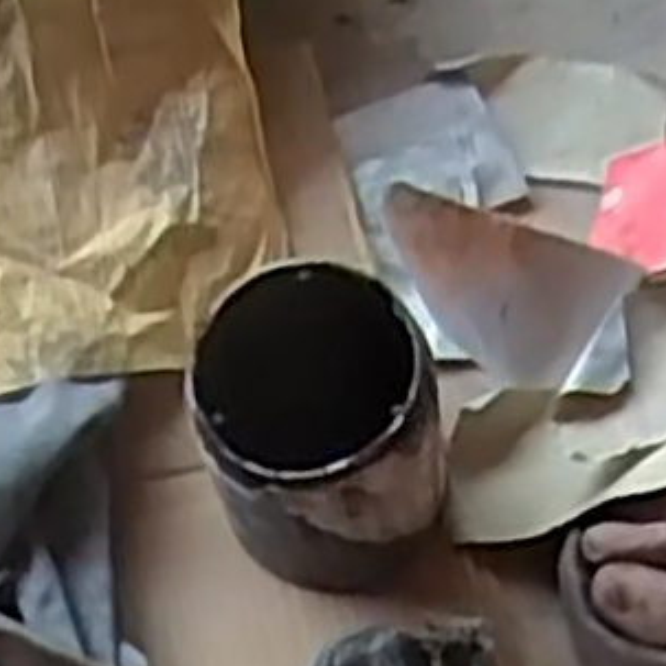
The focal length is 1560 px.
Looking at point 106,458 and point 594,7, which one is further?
point 594,7

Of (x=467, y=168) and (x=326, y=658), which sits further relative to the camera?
(x=467, y=168)

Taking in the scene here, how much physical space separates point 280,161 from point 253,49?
1.97 inches

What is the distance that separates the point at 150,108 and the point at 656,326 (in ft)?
0.76

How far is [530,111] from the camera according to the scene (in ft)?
2.34

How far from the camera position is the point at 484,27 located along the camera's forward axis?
2.466 ft

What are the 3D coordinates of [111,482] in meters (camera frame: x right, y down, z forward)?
(-0.090, 0.061, 0.639)

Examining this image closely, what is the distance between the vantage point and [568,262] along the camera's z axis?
63.2 centimetres

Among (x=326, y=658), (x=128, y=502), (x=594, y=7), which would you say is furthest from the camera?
(x=594, y=7)

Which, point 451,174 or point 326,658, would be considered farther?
point 451,174

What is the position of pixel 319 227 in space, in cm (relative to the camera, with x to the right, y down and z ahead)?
(-0.6, -4.6, 69.0)

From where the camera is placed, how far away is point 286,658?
0.62 m

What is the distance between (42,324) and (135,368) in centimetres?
4.1

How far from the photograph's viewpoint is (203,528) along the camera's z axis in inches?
24.96

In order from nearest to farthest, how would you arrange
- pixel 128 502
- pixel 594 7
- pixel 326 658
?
pixel 326 658, pixel 128 502, pixel 594 7

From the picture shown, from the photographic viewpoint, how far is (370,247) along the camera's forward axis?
26.83 inches

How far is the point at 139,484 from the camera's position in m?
0.64

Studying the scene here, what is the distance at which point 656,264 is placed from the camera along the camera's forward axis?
2.071ft

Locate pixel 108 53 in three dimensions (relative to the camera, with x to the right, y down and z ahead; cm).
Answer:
(-9.3, -11.6, 65.9)

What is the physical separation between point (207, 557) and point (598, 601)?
0.520 feet

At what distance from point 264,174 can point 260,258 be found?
36mm

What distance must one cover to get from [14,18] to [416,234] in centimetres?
18.9

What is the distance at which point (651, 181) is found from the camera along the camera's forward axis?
667mm
